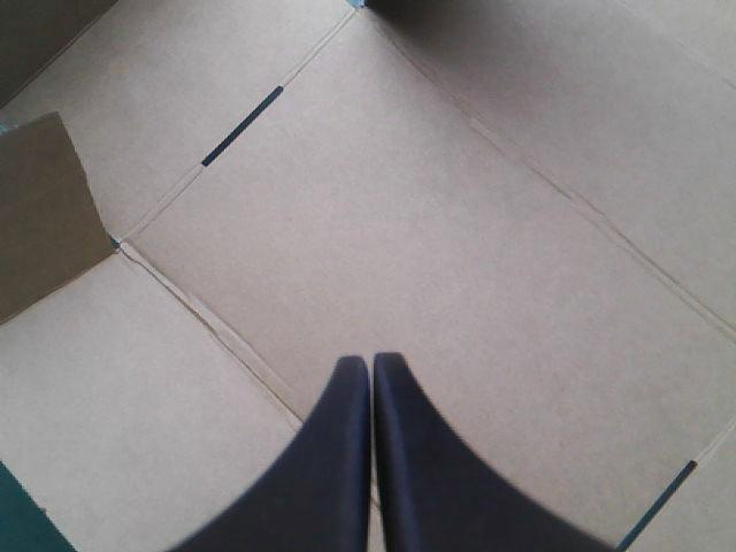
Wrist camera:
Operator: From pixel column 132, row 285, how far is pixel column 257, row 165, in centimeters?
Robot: 10.3 cm.
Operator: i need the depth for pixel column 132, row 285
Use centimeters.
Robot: 33.8 cm.
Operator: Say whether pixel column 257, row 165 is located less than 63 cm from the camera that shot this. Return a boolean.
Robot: True
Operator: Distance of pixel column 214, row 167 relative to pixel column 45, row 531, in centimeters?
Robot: 21.9 cm.
